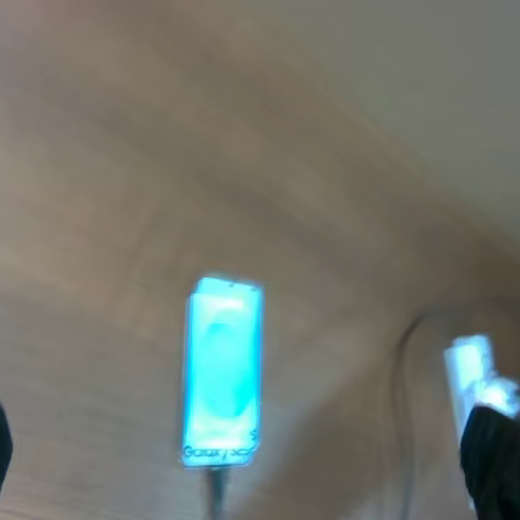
Q1. What's the span of the phone @ (224, 301) along its longest direction?
A1. I make the phone @ (224, 301) about 163mm.

Q2. How far from the camera would you say the phone @ (224, 301) is?
A2. About 429mm from the camera.

